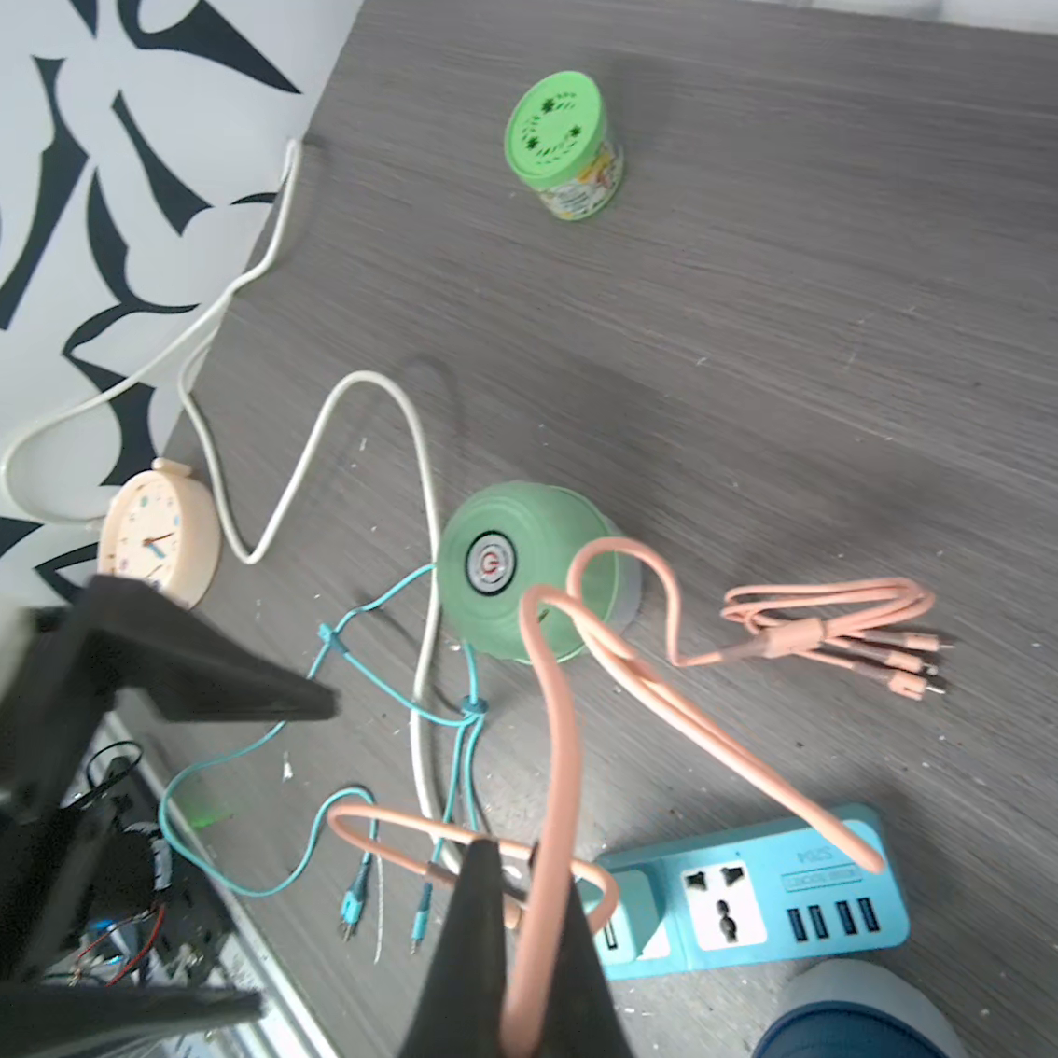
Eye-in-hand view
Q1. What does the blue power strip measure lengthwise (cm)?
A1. 12.6

